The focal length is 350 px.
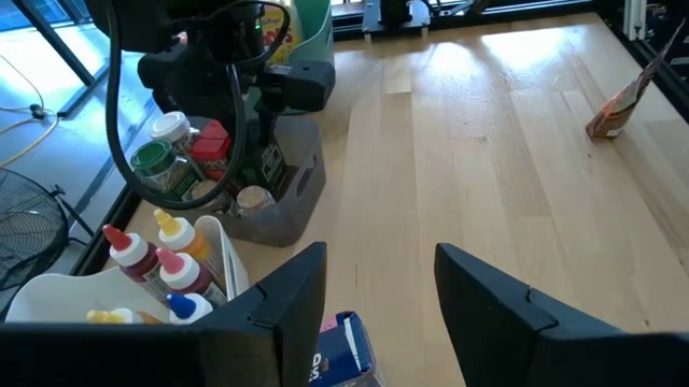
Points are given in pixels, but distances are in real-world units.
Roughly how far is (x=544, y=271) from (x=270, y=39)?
0.511m

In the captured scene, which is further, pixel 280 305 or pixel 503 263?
pixel 503 263

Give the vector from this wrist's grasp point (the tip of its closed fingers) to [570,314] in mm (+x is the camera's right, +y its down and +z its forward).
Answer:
(30, 2, -47)

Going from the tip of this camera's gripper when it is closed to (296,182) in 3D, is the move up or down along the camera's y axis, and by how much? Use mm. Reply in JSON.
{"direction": "up", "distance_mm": 35}

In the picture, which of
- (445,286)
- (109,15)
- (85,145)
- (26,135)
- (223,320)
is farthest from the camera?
(26,135)

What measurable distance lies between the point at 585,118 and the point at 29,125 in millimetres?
3173

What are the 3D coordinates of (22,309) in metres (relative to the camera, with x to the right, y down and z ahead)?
(-0.297, 0.103, 0.315)

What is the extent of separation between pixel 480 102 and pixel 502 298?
0.494 meters

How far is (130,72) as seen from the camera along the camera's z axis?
8.613 ft

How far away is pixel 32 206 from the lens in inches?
53.74

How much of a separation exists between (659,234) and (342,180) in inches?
13.36

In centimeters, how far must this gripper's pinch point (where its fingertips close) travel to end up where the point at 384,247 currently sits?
27.6

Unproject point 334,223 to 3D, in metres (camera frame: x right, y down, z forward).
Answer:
(-0.016, 0.031, 0.414)

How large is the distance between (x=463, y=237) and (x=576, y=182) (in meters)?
0.150

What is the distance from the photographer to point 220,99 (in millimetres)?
298

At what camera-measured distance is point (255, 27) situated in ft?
0.983

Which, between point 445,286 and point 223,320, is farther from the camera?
point 445,286

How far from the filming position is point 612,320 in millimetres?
298

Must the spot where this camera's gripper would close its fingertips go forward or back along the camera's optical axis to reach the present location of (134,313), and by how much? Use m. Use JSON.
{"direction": "forward", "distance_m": 0.158}

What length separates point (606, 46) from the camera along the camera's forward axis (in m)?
0.545

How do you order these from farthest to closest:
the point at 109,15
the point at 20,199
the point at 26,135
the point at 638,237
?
the point at 26,135 → the point at 20,199 → the point at 638,237 → the point at 109,15

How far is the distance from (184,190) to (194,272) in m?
0.138

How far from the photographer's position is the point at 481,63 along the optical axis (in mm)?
569

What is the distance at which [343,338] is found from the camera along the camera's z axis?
199 millimetres

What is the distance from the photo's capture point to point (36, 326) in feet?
0.118

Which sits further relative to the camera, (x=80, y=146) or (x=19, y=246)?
(x=80, y=146)

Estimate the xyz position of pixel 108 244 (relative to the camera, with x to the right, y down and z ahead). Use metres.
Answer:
(-0.300, 0.060, 0.433)
